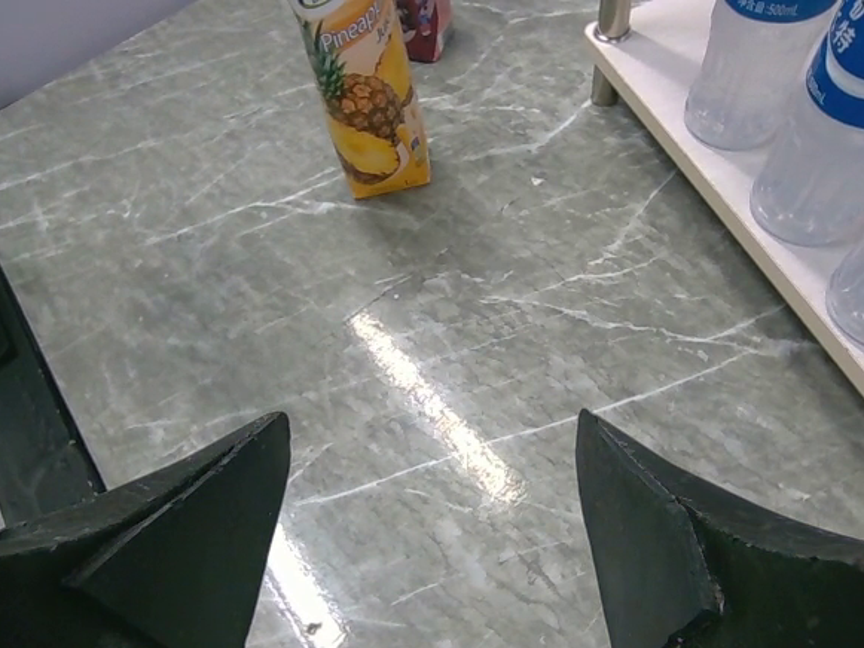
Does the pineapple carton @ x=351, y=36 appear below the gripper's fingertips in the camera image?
no
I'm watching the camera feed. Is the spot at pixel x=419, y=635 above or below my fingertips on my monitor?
below
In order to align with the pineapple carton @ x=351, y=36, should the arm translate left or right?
left
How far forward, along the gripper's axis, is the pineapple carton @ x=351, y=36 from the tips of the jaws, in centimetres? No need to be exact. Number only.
32
